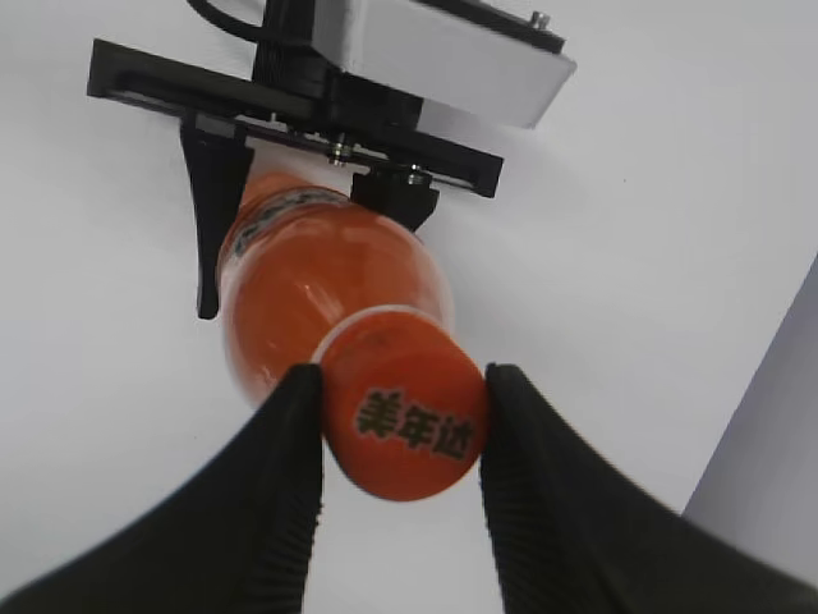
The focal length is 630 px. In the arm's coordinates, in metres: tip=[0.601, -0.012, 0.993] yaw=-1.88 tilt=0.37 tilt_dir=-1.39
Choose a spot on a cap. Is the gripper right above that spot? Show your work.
Cap: pixel (403, 429)
Where the gripper would land: (406, 415)
Offset right in the picture ~ -0.006 m
Offset up in the picture ~ 0.004 m
Picture right, in the arm's axes = (cos(yaw), sin(yaw)) = (cos(-1.88), sin(-1.88)) = (-0.304, -0.953)
Picture up, in the arm's axes = (-sin(yaw), cos(yaw)) = (0.953, -0.304)
Move = offset right * picture right + offset up * picture up = -0.006 * (-0.304, -0.953) + 0.004 * (0.953, -0.304) = (0.006, 0.005) m
Target = tip + move = (0.601, -0.012) + (0.006, 0.005) = (0.607, -0.007) m
Length of the move = sqrt(0.006**2 + 0.005**2) = 0.008 m
Lined up (within 0.02 m)? 0.008 < 0.02, so yes
